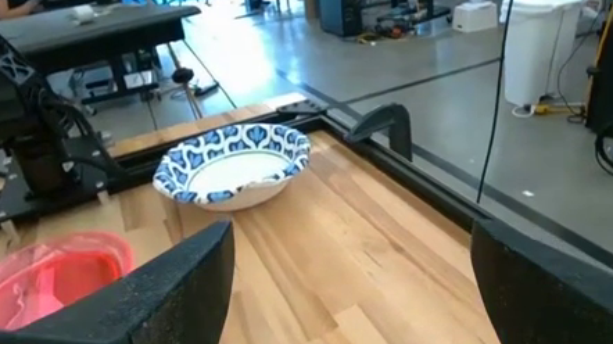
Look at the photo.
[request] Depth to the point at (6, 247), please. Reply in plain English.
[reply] The camera sees the point at (6, 247) at a depth of 1.6 ft.
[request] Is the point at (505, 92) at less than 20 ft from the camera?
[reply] yes
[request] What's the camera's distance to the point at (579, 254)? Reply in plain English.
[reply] As far as I can tell, the point at (579, 254) is 5.0 ft from the camera.
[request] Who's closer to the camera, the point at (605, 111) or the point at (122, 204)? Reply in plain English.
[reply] Of the point at (605, 111) and the point at (122, 204), nearest the camera position is the point at (122, 204).
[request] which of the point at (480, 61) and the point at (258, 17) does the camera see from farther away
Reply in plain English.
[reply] Ranking the point at (480, 61) and the point at (258, 17) by depth, the farther comes out as the point at (258, 17).
